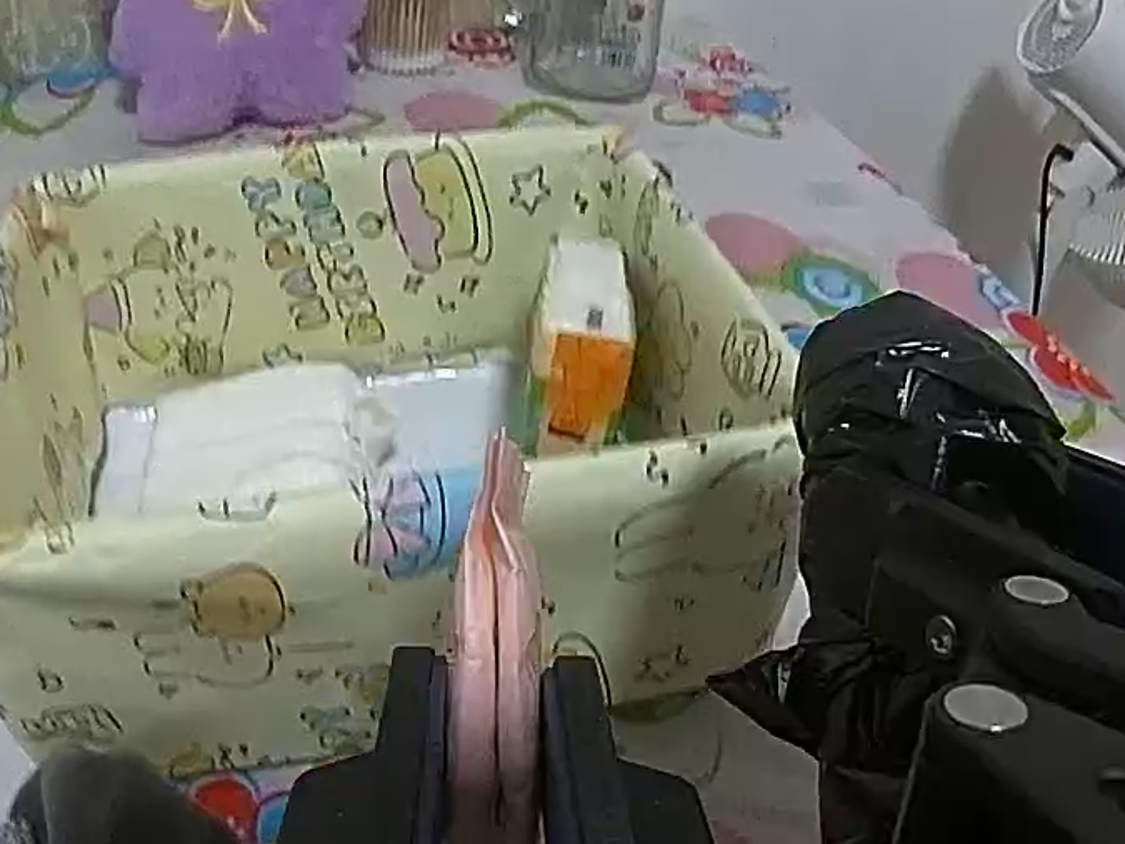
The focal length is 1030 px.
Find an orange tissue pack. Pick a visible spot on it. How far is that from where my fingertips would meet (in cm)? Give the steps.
Where the fingertips would meet: pixel (477, 681), depth ~ 13.1 cm
Orange tissue pack: pixel (584, 347), depth ~ 26.7 cm
Forward = object depth - fingertip depth = 26.7 - 13.1 = 13.6 cm
Right of the fingertips ~ 2.8 cm
Down from the fingertips ~ -5.2 cm
Total distance = sqrt(forward**2 + right**2 + down**2) = sqrt(13.6**2 + 2.8**2 + (-5.2)**2) = 14.8 cm
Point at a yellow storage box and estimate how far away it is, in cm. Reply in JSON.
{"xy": [204, 597], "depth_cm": 19.0}
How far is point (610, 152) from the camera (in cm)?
32.0
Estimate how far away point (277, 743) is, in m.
0.238
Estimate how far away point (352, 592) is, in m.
0.199
